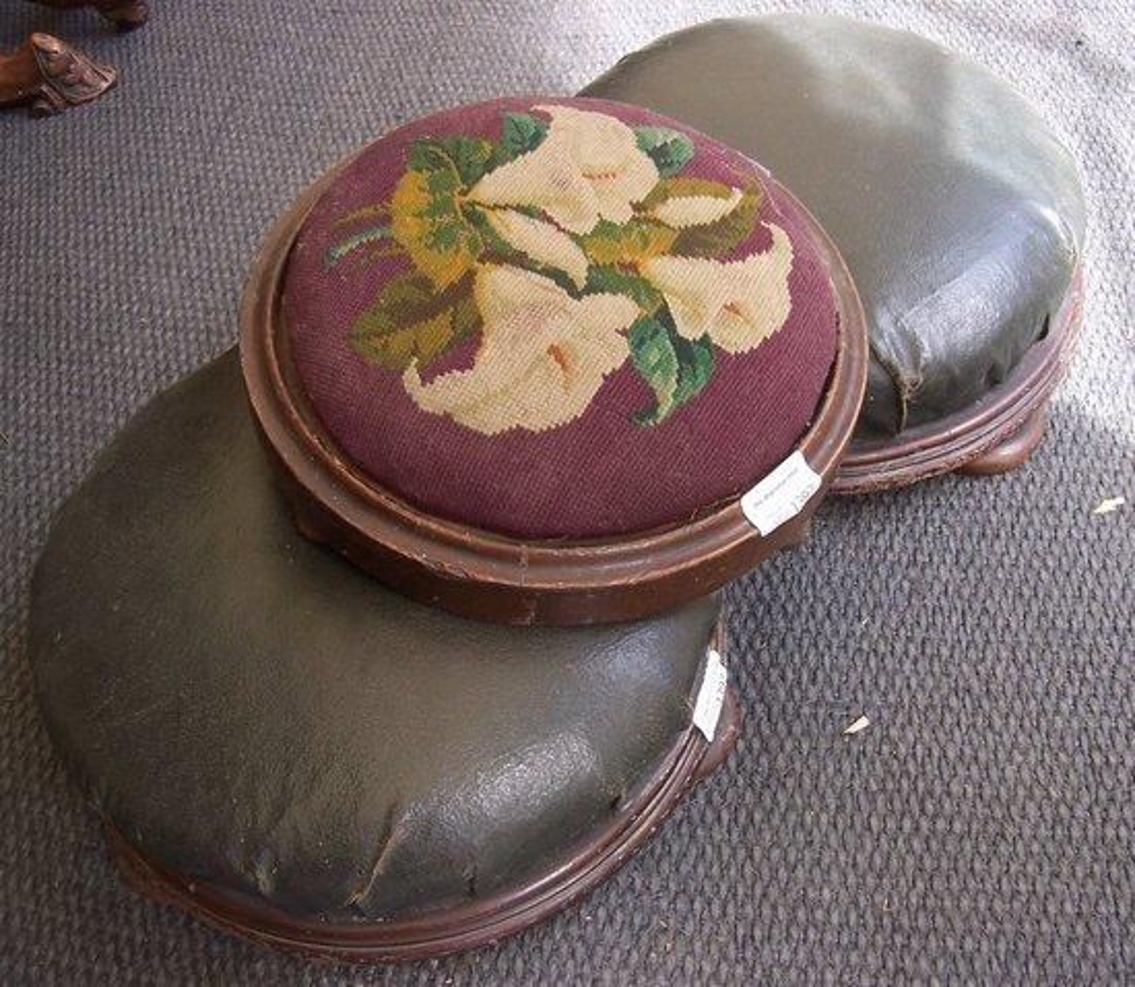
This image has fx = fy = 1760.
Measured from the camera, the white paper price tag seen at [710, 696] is 85.4 cm away.
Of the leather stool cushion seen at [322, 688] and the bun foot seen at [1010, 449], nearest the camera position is the leather stool cushion.
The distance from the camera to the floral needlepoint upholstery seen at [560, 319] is 73.8 cm.
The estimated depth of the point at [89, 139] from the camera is 125.1 cm.
